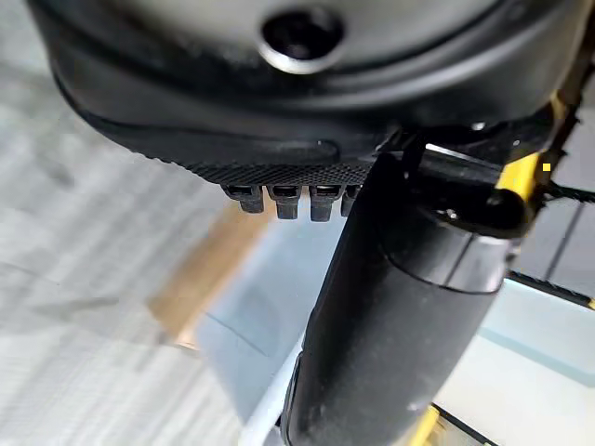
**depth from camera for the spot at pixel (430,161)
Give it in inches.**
2.4 inches

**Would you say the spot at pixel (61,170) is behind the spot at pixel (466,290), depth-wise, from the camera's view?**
Yep

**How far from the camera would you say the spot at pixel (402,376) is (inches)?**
3.0 inches

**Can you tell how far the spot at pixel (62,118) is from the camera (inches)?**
19.6 inches

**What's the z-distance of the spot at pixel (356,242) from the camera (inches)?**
2.8 inches

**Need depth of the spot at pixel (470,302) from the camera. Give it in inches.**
2.6 inches

